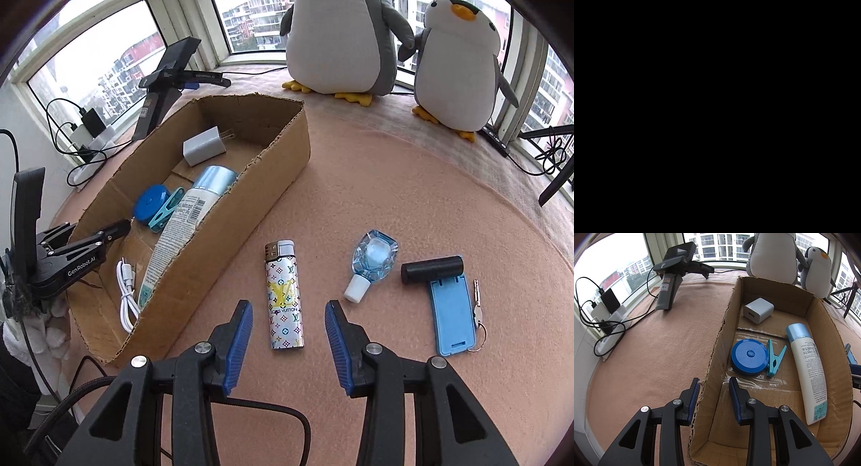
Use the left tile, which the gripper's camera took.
How far off is the patterned lighter at x=286, y=298 from whoever took this picture? Answer: 0.153 meters.
Estimate the distance between the camera and the light blue flat holder at x=454, y=316. Answer: 0.129 meters.
What's the distance to point x=300, y=420 from the camera position? Answer: 0.122 meters.
Less than 0.3 meters between the lens and the pink tabletop at x=413, y=187? (Y/N) Answer: Y.
Say the depth of the white cap at x=357, y=288. Answer: 0.146 meters.
Q: distance between the pink tabletop at x=413, y=187 and the white cap at x=357, y=288? Answer: 0.122 meters.
